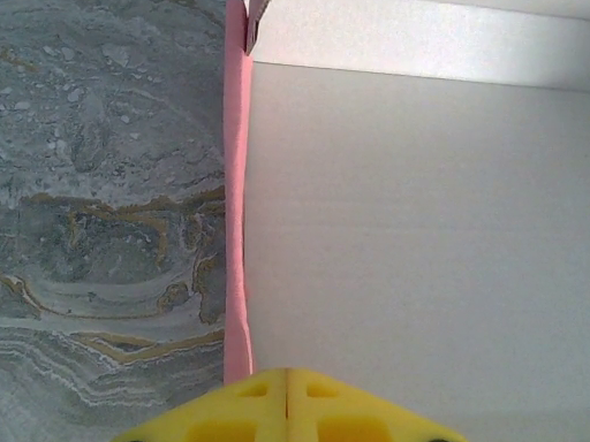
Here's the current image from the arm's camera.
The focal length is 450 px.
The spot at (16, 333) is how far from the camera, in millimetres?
That's 115 mm.
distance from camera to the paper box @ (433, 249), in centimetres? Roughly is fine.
Roughly 14 cm.
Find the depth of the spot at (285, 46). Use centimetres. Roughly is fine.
Its depth is about 15 cm.
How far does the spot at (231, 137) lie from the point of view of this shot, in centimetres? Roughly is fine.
14 cm, roughly.
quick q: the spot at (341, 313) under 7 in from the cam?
yep
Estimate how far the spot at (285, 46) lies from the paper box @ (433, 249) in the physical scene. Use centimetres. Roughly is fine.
About 8 cm apart.
